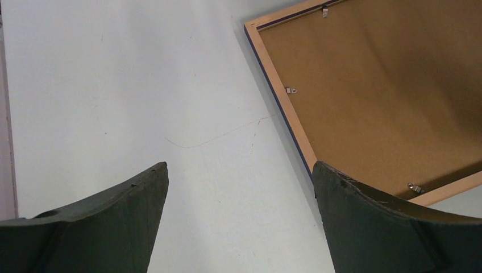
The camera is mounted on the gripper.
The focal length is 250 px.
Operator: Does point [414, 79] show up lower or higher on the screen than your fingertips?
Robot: In the photo, point [414, 79] appears higher than the fingertips.
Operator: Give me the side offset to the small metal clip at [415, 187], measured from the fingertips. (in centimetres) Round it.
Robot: Best guess: 23 cm right.
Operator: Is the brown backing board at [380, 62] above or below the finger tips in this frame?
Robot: The brown backing board at [380, 62] appears above the finger tips in the frame.
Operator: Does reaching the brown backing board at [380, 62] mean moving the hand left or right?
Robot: The brown backing board at [380, 62]? right.
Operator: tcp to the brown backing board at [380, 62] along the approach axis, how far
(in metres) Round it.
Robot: 0.24 m from the fingertips.
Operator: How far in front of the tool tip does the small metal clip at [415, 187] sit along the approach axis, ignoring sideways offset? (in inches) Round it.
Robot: The small metal clip at [415, 187] is 3 in ahead.
